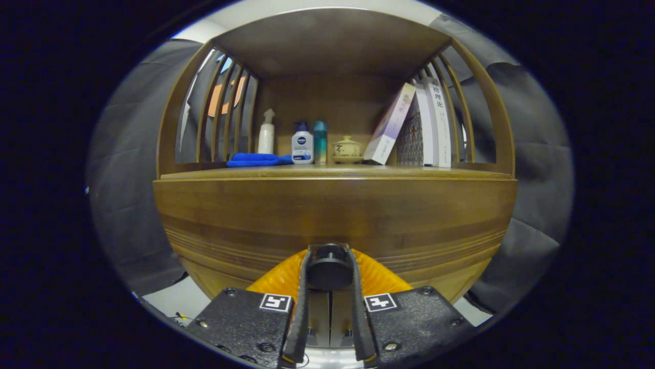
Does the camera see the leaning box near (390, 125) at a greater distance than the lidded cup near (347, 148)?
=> Nope
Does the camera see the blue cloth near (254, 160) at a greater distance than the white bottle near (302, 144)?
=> Nope
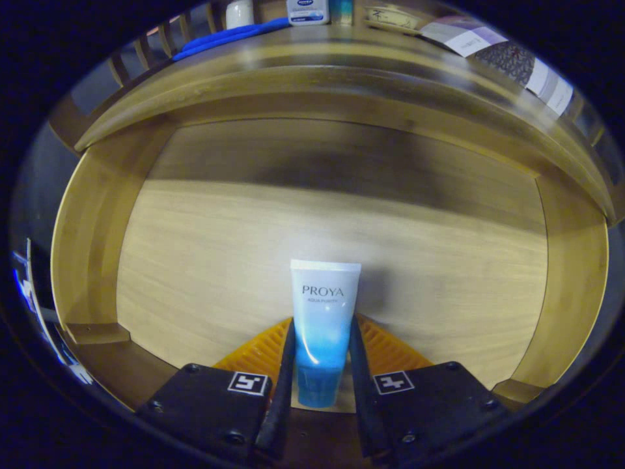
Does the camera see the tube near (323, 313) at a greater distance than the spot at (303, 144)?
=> Nope
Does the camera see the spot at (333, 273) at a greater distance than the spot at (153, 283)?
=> Nope
